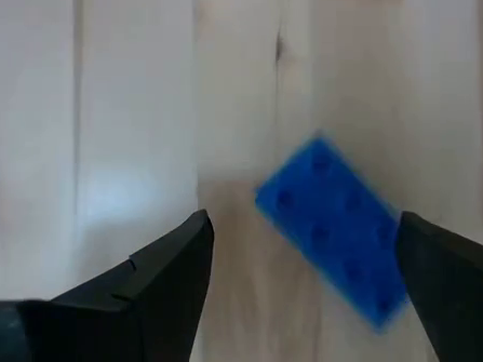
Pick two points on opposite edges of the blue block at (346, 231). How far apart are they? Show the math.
Physical size: about 3.1 cm
Opposite edges: (313, 264), (380, 200)
Size in pixels = sqrt((380 - 313)^2 + (264 - 200)^2) = 93 px
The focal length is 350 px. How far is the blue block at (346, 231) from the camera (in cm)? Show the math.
Depth = focal length * physical size / size in pixels = 350 * 3.1 / 93 = 11.7 cm
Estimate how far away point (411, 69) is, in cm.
14.6
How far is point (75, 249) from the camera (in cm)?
12.3
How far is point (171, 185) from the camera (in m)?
0.129
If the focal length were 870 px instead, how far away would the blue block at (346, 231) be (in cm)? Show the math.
Depth = focal length * physical size / size in pixels = 870 * 3.1 / 93 = 29.0 cm
